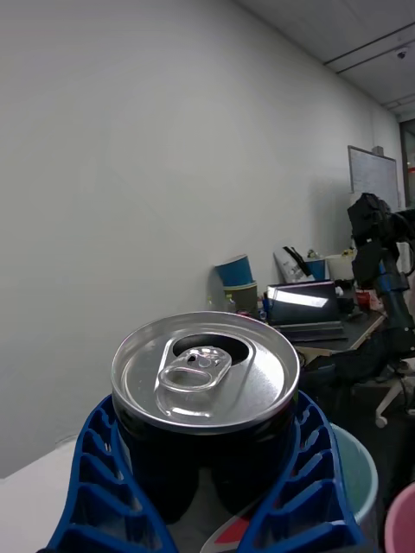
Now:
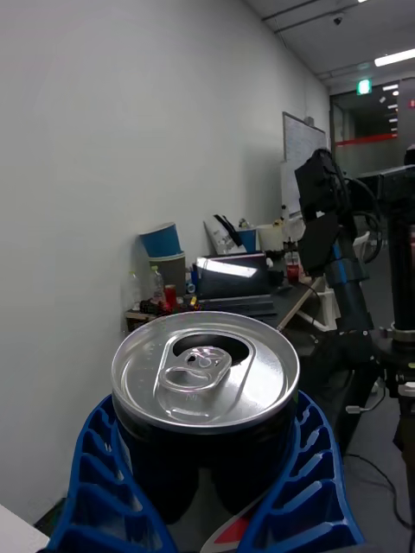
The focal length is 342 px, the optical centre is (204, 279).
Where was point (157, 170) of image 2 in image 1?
[230, 209]
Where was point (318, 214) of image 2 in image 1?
[368, 240]
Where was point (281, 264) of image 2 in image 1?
[351, 292]
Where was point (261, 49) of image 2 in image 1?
[324, 90]
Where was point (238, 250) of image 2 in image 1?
[306, 279]
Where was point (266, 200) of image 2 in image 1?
[335, 231]
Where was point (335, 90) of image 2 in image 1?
[404, 117]
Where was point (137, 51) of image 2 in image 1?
[211, 110]
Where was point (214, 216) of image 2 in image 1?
[284, 248]
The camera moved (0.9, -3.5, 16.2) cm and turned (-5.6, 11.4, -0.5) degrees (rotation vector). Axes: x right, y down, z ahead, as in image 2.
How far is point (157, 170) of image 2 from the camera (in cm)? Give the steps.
In image 1: (230, 209)
Lens distortion: small
Corrected for the turn = (230, 209) rotated by (5.6, -11.4, 0.5) degrees = (162, 173)
Parallax in x = 162 − 157 = 5 px, too small to triangulate
Estimated depth ≈ 189.1 cm
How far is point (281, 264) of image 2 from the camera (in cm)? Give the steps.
In image 1: (351, 292)
Lens distortion: small
Corrected for the turn = (351, 292) rotated by (5.6, -11.4, 0.5) degrees = (276, 260)
Parallax in x = 276 − 281 = -5 px, too small to triangulate
Estimated depth ≈ 225.6 cm
